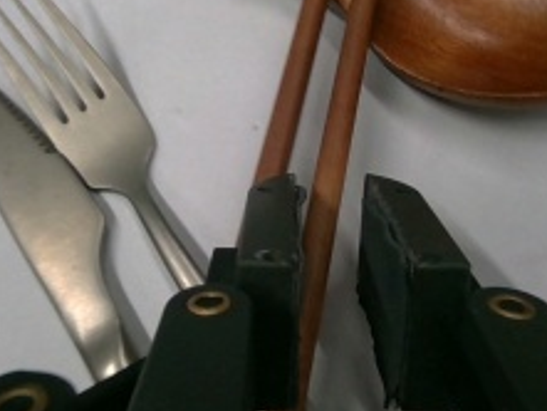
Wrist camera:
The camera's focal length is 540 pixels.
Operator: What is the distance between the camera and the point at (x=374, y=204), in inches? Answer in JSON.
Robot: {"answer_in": 3.4}
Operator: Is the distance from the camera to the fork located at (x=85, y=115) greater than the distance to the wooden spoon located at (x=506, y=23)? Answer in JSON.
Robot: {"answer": true}
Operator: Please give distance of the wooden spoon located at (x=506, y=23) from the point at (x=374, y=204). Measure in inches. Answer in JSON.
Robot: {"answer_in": 2.5}
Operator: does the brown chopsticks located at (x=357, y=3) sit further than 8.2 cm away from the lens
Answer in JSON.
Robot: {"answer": true}
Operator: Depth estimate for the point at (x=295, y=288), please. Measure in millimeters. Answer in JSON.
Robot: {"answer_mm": 70}
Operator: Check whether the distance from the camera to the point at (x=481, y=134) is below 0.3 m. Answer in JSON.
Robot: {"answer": true}
